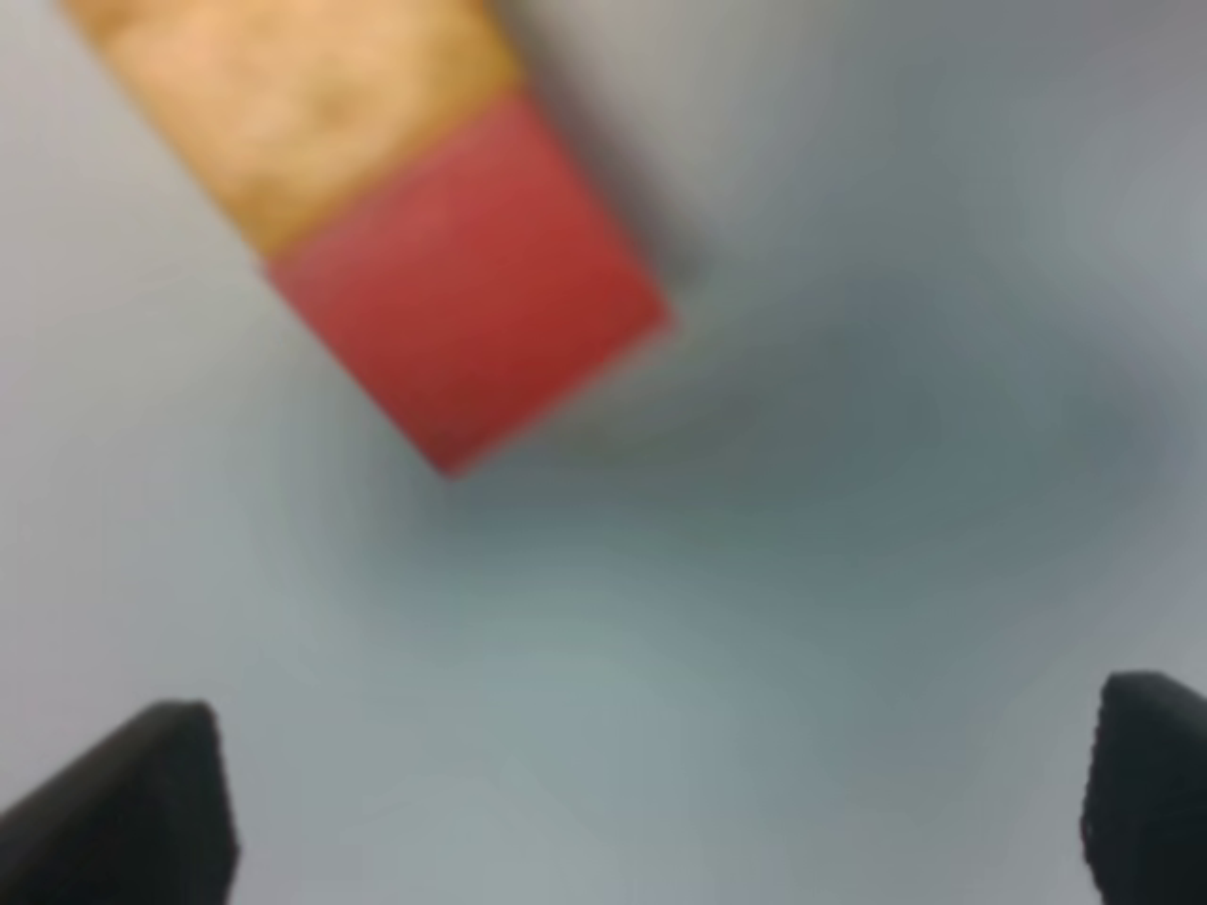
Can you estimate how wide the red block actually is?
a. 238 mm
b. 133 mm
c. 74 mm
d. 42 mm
d. 42 mm
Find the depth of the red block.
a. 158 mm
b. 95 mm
a. 158 mm
